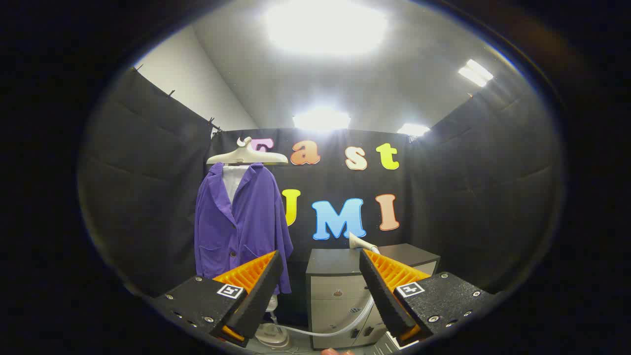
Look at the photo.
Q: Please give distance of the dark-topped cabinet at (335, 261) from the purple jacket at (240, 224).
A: 39.4 centimetres
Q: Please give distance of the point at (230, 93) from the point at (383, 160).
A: 254.3 centimetres
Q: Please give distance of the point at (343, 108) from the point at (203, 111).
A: 249.7 centimetres
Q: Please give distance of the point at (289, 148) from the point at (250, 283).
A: 121.7 centimetres
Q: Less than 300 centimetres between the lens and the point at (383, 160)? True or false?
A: true
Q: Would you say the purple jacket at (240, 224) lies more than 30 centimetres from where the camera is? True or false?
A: true
